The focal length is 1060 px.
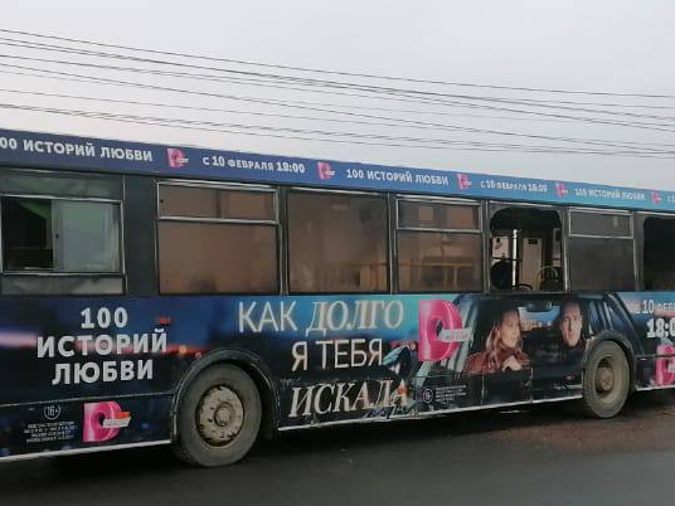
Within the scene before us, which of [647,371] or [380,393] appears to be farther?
[647,371]

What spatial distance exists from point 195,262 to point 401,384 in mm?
2969

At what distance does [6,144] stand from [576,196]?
7752 mm

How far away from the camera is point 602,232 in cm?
1425

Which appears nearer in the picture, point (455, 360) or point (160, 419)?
point (160, 419)

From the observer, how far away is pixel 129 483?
30.1ft

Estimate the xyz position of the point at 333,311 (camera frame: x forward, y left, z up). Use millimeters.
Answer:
(11100, 47, -621)

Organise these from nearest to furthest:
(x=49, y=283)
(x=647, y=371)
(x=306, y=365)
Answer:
(x=49, y=283)
(x=306, y=365)
(x=647, y=371)

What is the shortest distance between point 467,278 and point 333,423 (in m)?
2.61

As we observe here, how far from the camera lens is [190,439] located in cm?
984

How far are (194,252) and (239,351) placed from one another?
1.06 m

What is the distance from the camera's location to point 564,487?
29.2ft

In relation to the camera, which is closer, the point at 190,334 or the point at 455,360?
the point at 190,334

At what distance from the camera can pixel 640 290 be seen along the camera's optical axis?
14.7m

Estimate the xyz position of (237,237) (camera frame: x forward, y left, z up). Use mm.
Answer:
(10401, 980, 146)

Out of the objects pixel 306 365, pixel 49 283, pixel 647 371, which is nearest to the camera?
pixel 49 283

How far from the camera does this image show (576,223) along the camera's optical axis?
13.9 m

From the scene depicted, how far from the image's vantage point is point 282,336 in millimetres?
10626

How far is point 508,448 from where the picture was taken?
11.3 m

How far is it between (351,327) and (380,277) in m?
0.75

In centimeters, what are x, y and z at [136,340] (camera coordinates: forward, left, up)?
(947, 180, -79)

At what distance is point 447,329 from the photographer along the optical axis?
12.2 m

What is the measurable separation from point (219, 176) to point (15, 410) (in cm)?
305
